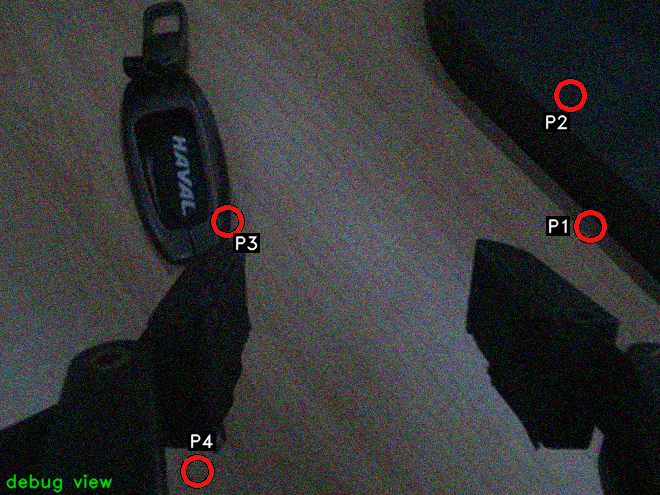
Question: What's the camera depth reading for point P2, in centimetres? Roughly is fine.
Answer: About 21 cm

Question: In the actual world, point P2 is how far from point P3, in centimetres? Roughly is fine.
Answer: About 17 cm

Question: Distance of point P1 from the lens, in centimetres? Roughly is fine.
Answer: About 20 cm

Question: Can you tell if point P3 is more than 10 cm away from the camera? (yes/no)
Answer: Yes

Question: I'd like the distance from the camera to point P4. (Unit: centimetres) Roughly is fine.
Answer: About 17 cm

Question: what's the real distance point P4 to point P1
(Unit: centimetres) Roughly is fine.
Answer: About 19 cm

